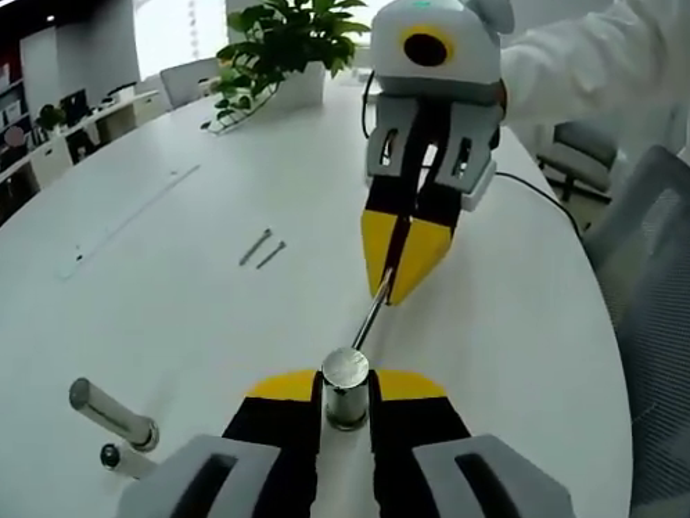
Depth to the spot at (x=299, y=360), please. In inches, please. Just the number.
7.3

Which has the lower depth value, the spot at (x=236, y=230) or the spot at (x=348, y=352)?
spot at (x=348, y=352)

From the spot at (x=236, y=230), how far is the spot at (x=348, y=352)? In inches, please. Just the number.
8.4

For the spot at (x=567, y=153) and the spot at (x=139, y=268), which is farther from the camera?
spot at (x=567, y=153)

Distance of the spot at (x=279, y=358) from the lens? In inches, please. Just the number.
7.3

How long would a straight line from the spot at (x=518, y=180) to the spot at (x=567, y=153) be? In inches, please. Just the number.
63.4

